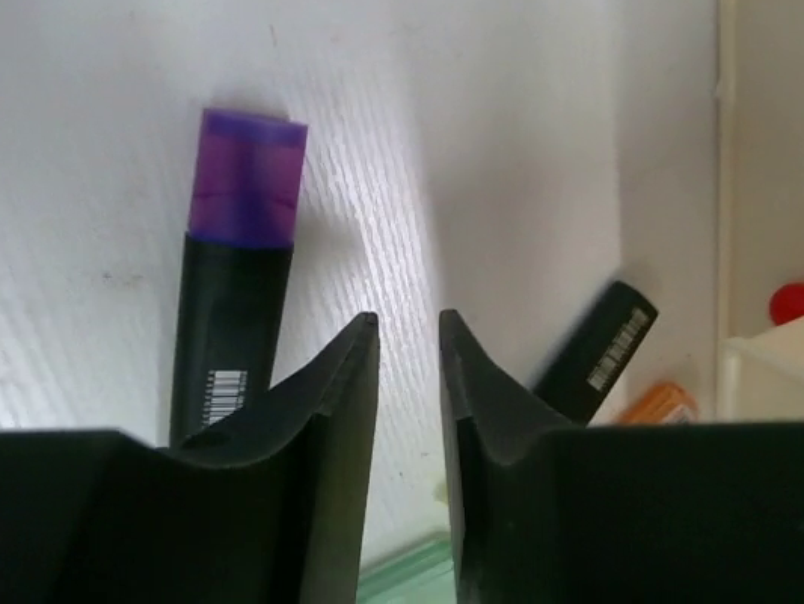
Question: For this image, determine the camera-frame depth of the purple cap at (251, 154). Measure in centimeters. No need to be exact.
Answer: 15 cm

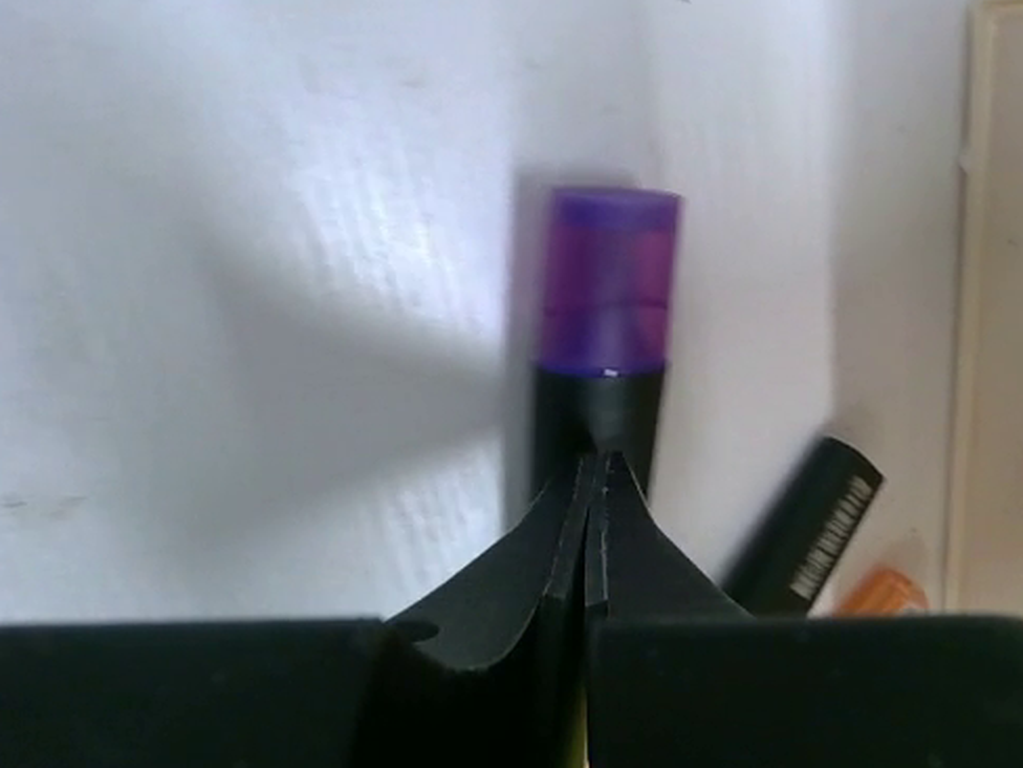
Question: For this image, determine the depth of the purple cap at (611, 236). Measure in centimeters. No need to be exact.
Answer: 14 cm

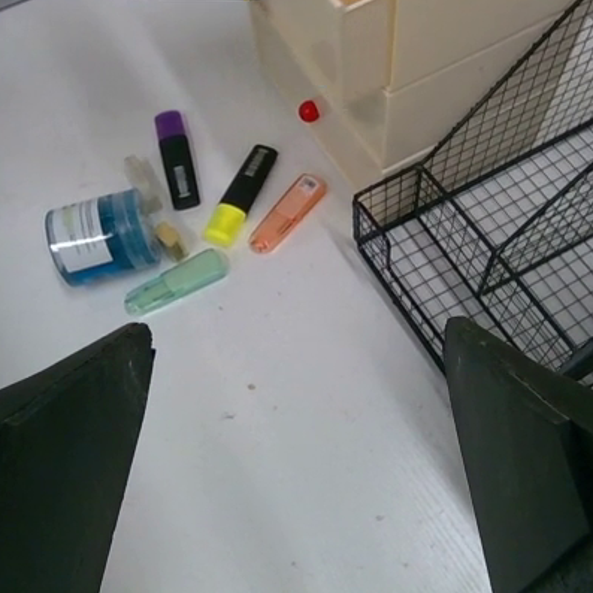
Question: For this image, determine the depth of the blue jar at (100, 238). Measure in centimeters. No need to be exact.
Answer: 44 cm

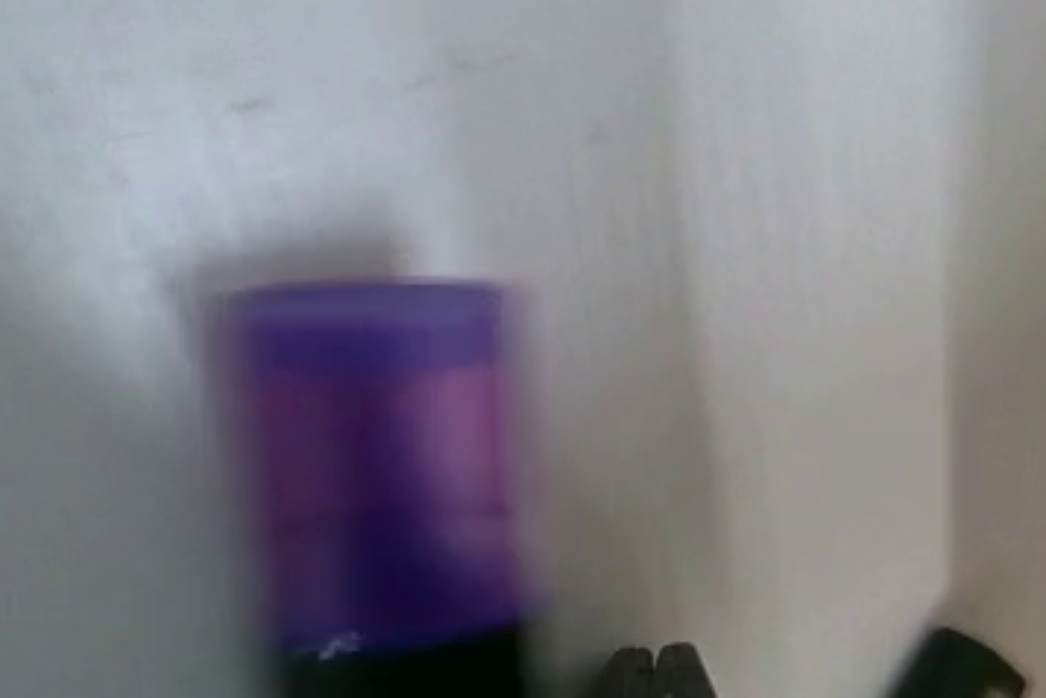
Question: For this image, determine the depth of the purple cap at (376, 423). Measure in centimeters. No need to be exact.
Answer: 10 cm

